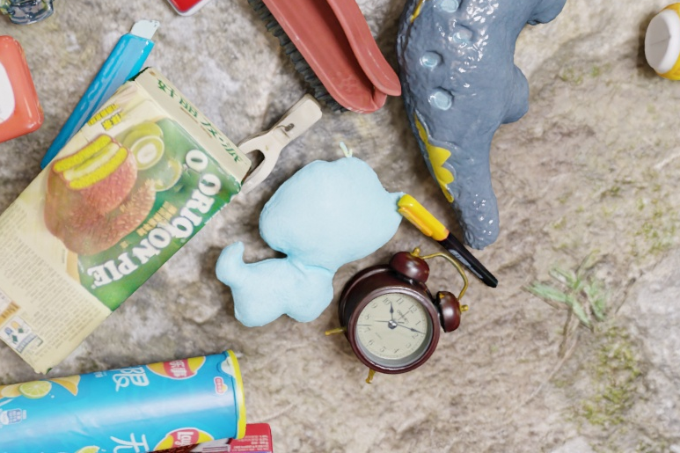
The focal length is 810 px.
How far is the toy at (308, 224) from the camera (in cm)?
66.4
